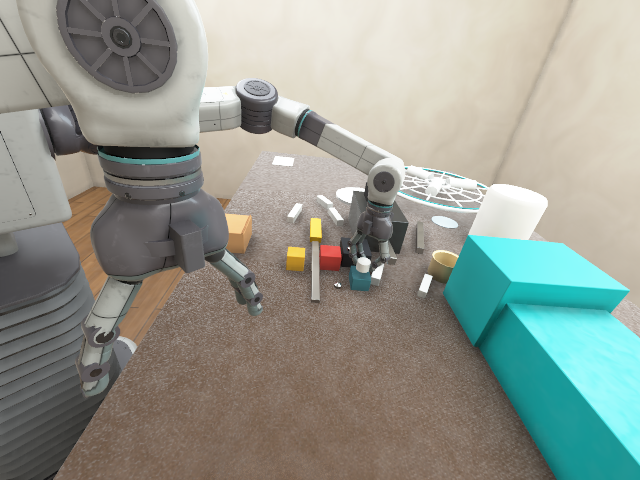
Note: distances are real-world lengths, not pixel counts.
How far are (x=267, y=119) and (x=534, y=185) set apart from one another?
2552 mm

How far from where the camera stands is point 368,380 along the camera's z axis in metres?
0.546

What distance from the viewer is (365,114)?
2552mm

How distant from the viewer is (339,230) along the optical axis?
105.5 cm

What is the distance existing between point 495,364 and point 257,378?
482mm

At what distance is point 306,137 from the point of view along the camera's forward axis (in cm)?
71.5

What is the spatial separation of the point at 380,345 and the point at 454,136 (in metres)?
2.623

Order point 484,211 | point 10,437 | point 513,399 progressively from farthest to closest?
1. point 484,211
2. point 10,437
3. point 513,399

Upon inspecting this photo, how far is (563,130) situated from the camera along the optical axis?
215.1cm

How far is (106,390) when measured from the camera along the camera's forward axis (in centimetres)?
75.9

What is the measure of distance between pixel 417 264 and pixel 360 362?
0.443 m

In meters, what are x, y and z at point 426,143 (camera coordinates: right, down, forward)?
(1.007, -0.913, 2.692)

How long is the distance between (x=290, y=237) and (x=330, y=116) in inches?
76.28

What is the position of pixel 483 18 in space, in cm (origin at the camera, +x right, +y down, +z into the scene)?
(127.2, -172.3, 221.4)

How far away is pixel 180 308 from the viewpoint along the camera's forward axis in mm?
648

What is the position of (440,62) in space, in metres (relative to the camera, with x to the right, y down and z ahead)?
(0.999, -1.471, 2.358)

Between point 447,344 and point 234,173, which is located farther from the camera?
point 234,173

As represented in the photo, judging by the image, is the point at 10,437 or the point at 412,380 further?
the point at 10,437

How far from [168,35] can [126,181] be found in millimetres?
84

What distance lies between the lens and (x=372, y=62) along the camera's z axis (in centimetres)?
234.9

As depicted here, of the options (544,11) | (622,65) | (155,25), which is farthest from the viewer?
(544,11)

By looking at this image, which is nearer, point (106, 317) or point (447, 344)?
point (106, 317)

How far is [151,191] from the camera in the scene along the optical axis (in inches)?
6.87
